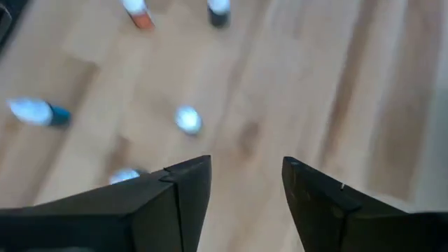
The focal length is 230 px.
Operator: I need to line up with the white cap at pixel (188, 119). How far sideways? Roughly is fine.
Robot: That's 4 cm to the left.
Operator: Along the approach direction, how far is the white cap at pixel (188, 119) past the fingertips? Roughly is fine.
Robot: About 7 cm.
